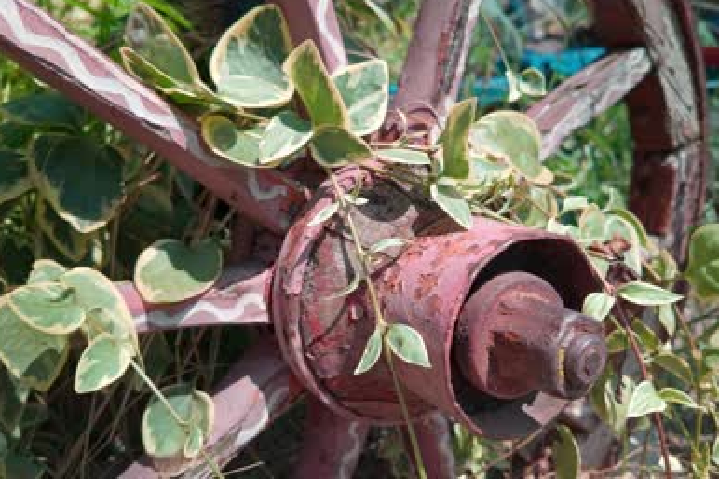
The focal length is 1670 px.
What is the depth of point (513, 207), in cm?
107.3
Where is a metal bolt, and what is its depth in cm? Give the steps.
Location: (528, 340)
Opposite edges: (461, 317), (602, 366)
Size in the image = sqrt((602 - 461)^2 + (366 - 317)^2) = 149 px
Physical size ≈ 8.4 cm
Depth = focal length * physical size / size in the image = 1670 * 8.4 / 149 = 94.1 cm
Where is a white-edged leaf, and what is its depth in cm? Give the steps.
Location: (254, 60)
Opposite edges: (244, 107), (265, 4)
Size in the image = sqrt((265 - 244)^2 + (107 - 4)^2) = 105 px
Physical size ≈ 6.0 cm
Depth = focal length * physical size / size in the image = 1670 * 6.0 / 105 = 95.4 cm
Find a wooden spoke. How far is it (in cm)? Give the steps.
Location: (587, 95)
Opposite edges: (541, 131), (645, 51)
Size in the image = sqrt((645 - 541)^2 + (131 - 51)^2) = 131 px
Physical size ≈ 9.6 cm
Depth = focal length * physical size / size in the image = 1670 * 9.6 / 131 = 122.4 cm
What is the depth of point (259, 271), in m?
1.009
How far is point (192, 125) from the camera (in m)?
0.969
